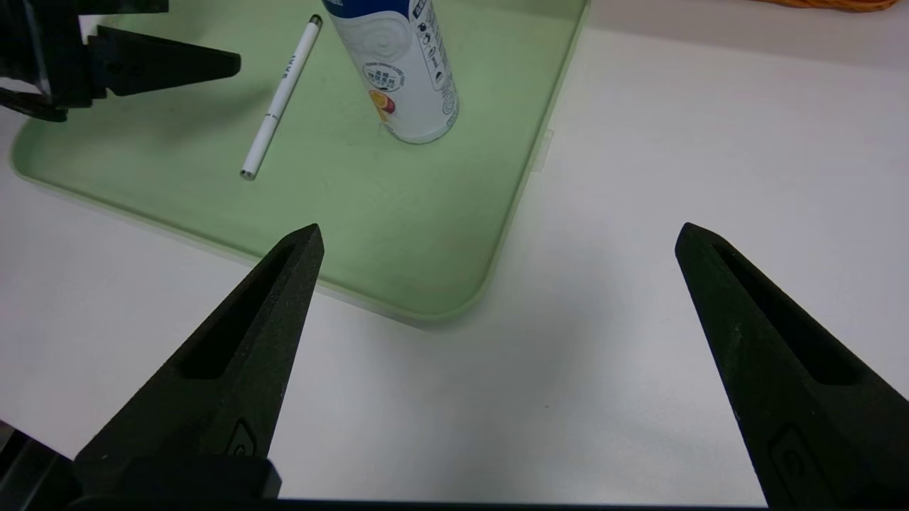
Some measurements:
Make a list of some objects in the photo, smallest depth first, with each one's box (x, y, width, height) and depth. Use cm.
- white can: [322, 0, 137, 143], 21.8 cm
- green tray: [12, 0, 575, 319], 27.8 cm
- white pen: [240, 15, 82, 165], 31.1 cm

